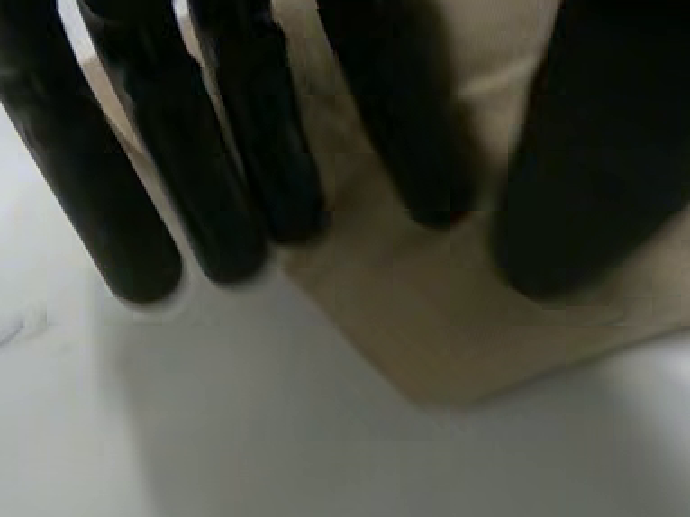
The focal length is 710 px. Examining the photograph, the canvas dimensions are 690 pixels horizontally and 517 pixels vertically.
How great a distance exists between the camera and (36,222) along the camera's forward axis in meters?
0.23

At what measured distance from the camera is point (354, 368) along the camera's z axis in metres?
0.15

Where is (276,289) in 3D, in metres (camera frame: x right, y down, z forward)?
(-0.016, 0.007, 0.170)

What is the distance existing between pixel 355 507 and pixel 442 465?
17 millimetres

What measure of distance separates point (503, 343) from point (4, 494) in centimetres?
11.2

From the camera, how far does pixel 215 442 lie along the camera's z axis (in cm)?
14.2

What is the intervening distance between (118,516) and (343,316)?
0.202ft

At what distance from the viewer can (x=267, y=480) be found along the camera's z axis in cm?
13.1

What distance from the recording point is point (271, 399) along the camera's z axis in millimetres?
145

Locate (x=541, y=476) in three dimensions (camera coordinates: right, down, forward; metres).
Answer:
(0.033, 0.037, 0.117)

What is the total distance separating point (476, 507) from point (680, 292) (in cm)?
5.5

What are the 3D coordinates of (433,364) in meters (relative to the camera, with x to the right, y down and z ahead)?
(0.017, 0.021, 0.138)

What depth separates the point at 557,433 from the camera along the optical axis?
12.3 cm

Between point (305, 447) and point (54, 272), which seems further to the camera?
point (54, 272)

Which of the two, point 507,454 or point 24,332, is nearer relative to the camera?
point 507,454

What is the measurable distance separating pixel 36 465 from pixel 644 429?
0.13m

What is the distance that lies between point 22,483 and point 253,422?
0.06m

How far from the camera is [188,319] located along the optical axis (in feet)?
0.57

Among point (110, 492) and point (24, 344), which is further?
point (24, 344)

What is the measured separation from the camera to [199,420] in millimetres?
148

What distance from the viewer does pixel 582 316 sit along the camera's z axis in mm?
133
